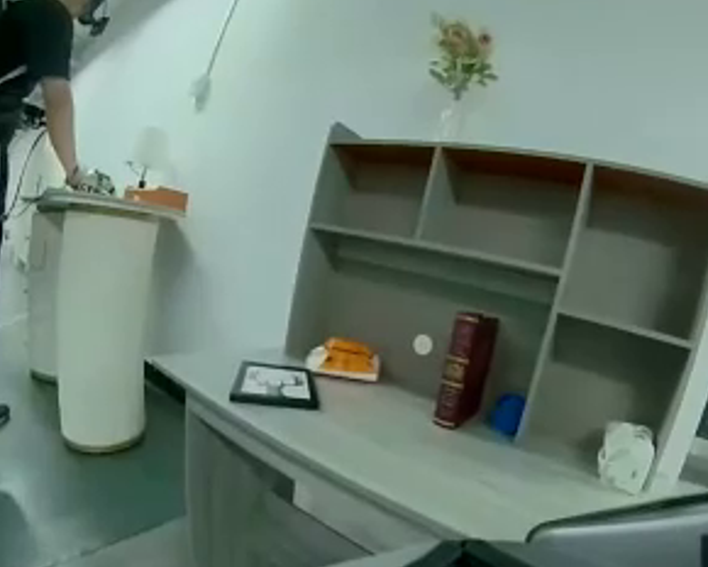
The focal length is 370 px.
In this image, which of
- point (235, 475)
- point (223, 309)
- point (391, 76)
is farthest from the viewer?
point (223, 309)

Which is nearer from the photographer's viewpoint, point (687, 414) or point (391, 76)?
point (687, 414)

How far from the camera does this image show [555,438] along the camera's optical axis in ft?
2.076

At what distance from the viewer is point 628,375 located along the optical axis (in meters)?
0.566

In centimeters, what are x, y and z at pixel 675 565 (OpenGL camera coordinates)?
(9.6, -8.4, -6.3)

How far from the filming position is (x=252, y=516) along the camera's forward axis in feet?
2.892

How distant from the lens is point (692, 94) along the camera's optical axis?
55.4 centimetres

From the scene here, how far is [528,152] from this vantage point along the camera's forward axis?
64.1 cm

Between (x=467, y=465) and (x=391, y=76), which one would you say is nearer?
(x=467, y=465)

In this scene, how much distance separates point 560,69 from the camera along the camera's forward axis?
735mm

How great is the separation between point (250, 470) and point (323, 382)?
332mm

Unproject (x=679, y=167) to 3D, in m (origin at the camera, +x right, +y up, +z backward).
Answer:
(0.623, 0.274, -0.562)

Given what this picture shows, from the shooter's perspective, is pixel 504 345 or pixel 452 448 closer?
pixel 452 448

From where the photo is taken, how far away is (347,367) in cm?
83.5

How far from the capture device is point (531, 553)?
0.252 ft

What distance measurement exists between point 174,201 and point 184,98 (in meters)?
0.688

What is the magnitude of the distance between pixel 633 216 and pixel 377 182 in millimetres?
627

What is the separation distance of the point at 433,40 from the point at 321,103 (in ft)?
1.634

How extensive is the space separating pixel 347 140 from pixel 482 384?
0.653m

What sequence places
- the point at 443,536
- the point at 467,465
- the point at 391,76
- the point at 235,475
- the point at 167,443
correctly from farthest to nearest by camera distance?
1. the point at 167,443
2. the point at 391,76
3. the point at 235,475
4. the point at 467,465
5. the point at 443,536

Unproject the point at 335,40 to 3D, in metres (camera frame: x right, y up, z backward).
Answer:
(-0.090, 0.801, -1.184)

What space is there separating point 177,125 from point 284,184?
0.900 m

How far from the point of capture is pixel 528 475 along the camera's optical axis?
47.1 cm
